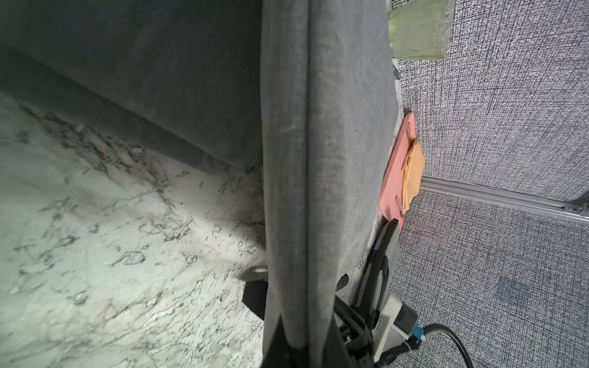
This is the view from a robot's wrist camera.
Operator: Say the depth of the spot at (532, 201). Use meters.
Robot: Maybe 0.68 meters.
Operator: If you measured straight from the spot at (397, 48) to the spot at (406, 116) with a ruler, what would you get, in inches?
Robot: Roughly 10 inches in a straight line.
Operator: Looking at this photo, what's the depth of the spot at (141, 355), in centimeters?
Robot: It's roughly 15 centimeters from the lens.
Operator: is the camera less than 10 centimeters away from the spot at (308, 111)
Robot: Yes
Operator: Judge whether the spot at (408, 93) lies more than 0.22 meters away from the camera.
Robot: Yes
